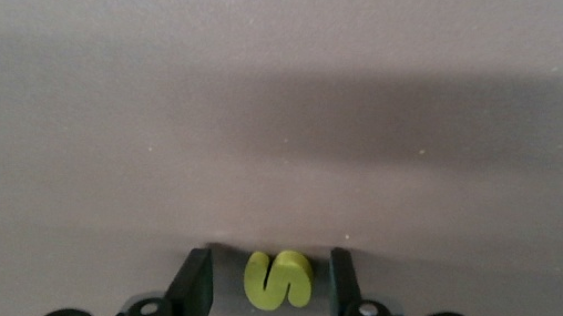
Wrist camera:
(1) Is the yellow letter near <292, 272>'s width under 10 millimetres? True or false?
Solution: False.
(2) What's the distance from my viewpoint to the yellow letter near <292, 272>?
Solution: Approx. 152 millimetres.
